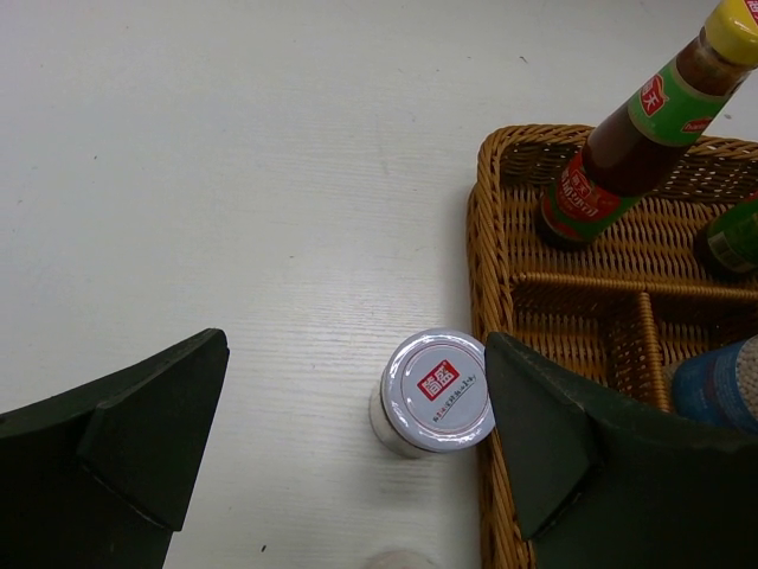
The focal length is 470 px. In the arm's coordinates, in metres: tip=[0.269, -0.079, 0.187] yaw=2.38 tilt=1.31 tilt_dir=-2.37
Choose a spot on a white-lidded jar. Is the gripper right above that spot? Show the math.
White-lidded jar: pixel (430, 408)
Where the gripper would land: (332, 421)
Offset right in the picture ≈ 0.044 m
Offset up in the picture ≈ -0.007 m (as if seen from straight overhead; perspective puts the point's pixel above the landing spot)
Picture right, in the arm's axes = (cos(yaw), sin(yaw)) = (cos(2.38), sin(2.38)) = (-0.724, 0.690)
Picture up, in the arm's axes = (-sin(yaw), cos(yaw)) = (-0.690, -0.724)
Move = offset right · picture right + offset up · picture up = 0.044 · (-0.724, 0.690) + (-0.007) · (-0.690, -0.724) = (-0.027, 0.035) m
New position = tip + move = (0.269, -0.079) + (-0.027, 0.035) = (0.242, -0.044) m
Distance to move = √((-0.027)² + 0.035²) = 0.044 m
Lined up (within 0.02 m)? 0.044 ≥ 0.02, so no
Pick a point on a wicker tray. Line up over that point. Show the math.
Wicker tray: pixel (620, 308)
Where the gripper would land: (332, 421)
Offset right in the picture ≈ 0.194 m
Offset up in the picture ≈ 0.072 m
Picture right, in the arm's axes = (cos(yaw), sin(yaw)) = (cos(2.38), sin(2.38)) = (-0.724, 0.690)
Picture up, in the arm's axes = (-sin(yaw), cos(yaw)) = (-0.690, -0.724)
Move = offset right · picture right + offset up · picture up = 0.194 · (-0.724, 0.690) + 0.072 · (-0.690, -0.724) = (-0.190, 0.082) m
New position = tip + move = (0.269, -0.079) + (-0.190, 0.082) = (0.079, 0.003) m
Distance to move = √((-0.190)² + 0.082²) = 0.207 m
Lined up already (within 0.02 m)? 0.207 ≥ 0.02, so no
